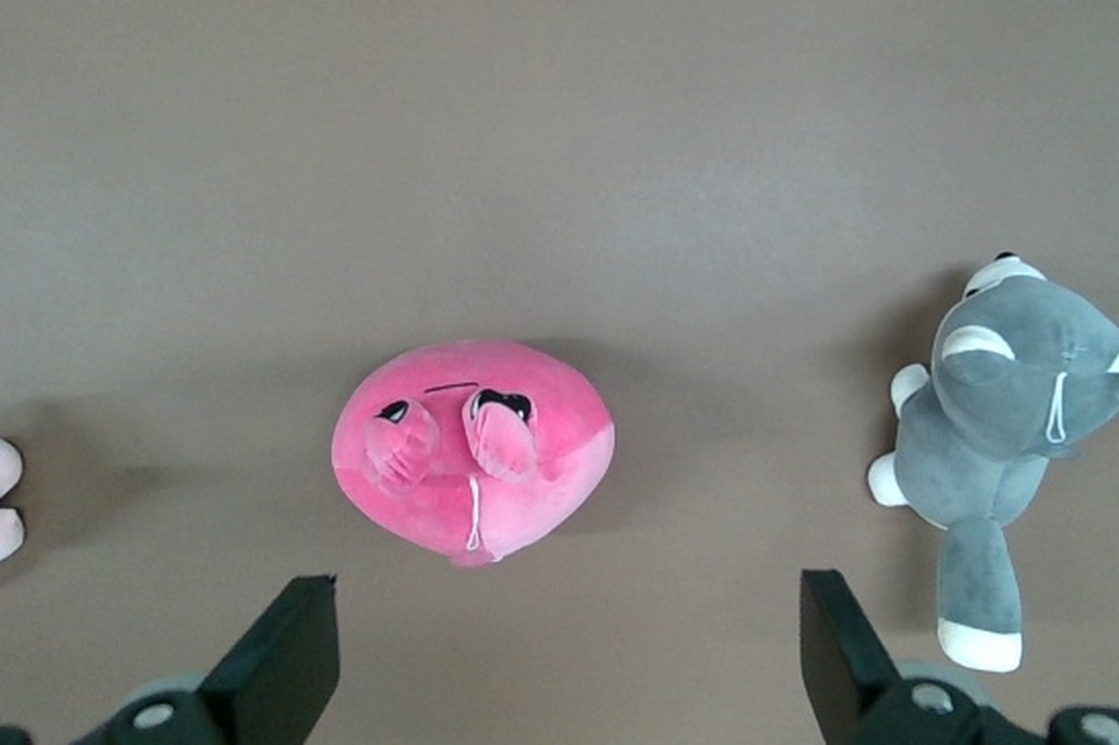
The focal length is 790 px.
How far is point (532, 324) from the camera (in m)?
0.619
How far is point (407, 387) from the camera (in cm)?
49.1
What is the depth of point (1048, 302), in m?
0.481
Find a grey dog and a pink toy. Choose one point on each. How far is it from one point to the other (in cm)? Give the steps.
Grey dog: pixel (1012, 422), depth ≈ 48.3 cm
Pink toy: pixel (477, 442), depth ≈ 44.3 cm
Offset across the image ≈ 32.2 cm
Depth offset = 48.3 - 44.3 = 4.0 cm
Straight-line distance = √(offset across the image² + depth offset²) = √(32.2² + 4.0²) = 32.4 cm
